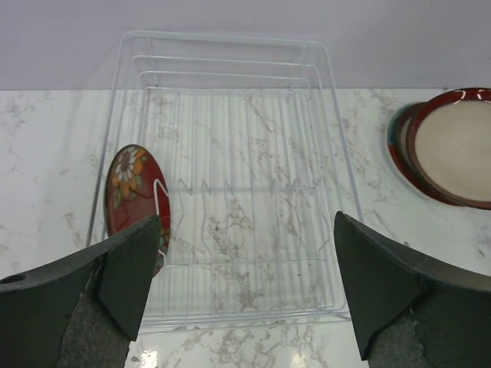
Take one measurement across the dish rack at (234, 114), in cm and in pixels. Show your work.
Real size ≈ 41.5 cm
Edges: (218, 323), (235, 36)
Apparent size = √((235 - 218)² + (323 - 36)²) = 288 px
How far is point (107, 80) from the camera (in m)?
0.506
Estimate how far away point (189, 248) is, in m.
0.426
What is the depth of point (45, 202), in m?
0.428
